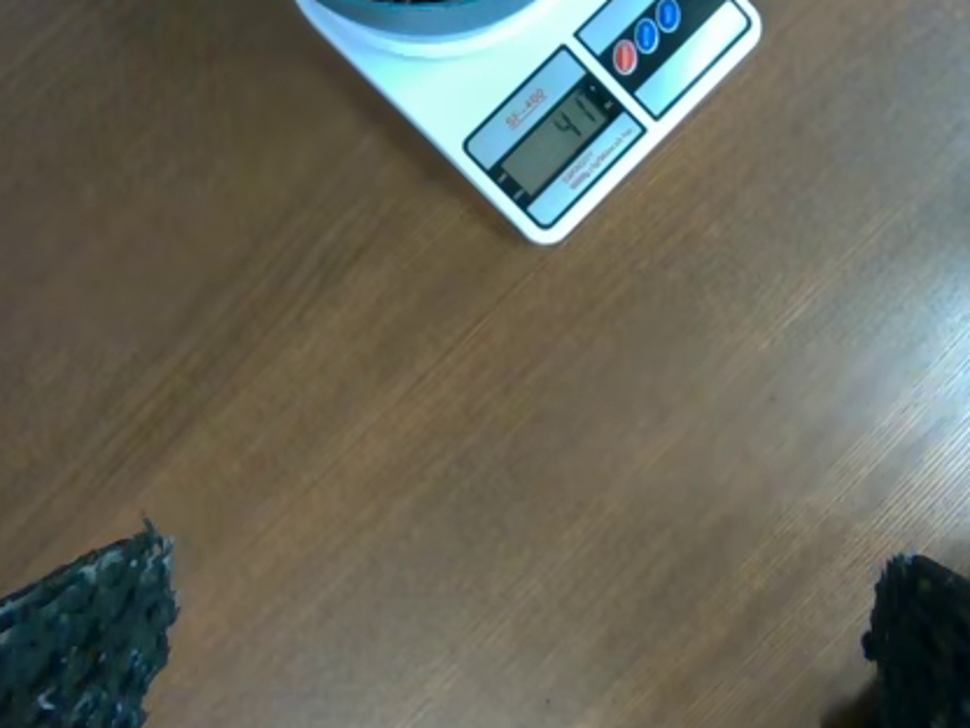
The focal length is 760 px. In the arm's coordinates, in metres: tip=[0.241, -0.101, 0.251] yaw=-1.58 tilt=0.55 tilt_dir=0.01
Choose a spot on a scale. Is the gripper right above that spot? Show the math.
Scale: pixel (581, 122)
Where the gripper would land: (538, 446)
Offset right in the image ≈ 0.020 m
Offset up in the image ≈ 0.149 m
Image right, in the arm's axes = (cos(yaw), sin(yaw)) = (cos(-1.58), sin(-1.58)) = (-0.009, -1.000)
Image up, in the arm's axes = (-sin(yaw), cos(yaw)) = (1.000, -0.009)
Move = offset right * image right + offset up * image up = 0.020 * (-0.009, -1.000) + 0.149 * (1.000, -0.009) = (0.149, -0.021) m
Goal = tip + move = (0.241, -0.101) + (0.149, -0.021) = (0.390, -0.122) m
Distance to move = sqrt(0.149^2 + (-0.021)^2) = 0.150 m
Lined up (within 0.02 m)? 0.150 >= 0.02, so no
